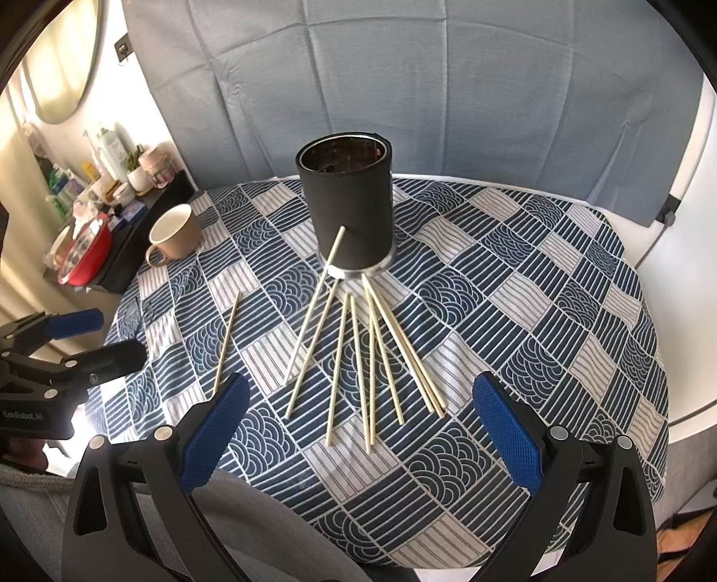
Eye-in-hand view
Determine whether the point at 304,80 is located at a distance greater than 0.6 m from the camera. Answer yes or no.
No
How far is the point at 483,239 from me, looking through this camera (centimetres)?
About 39.7 cm.
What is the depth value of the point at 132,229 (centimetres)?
It's about 43.0 cm away.
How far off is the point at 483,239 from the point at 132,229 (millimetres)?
Somewhere around 684 mm.
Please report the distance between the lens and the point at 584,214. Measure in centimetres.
It's 40.4 cm away.
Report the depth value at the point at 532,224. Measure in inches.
About 16.0 in.
